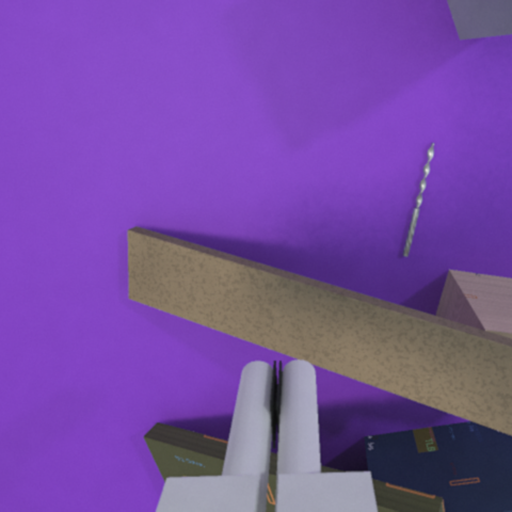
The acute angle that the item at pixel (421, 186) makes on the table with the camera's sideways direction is 85 deg.
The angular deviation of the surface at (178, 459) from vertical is 64 deg.
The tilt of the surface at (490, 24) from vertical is 0 deg.
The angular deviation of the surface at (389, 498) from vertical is 0 deg.
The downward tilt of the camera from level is 65 deg.
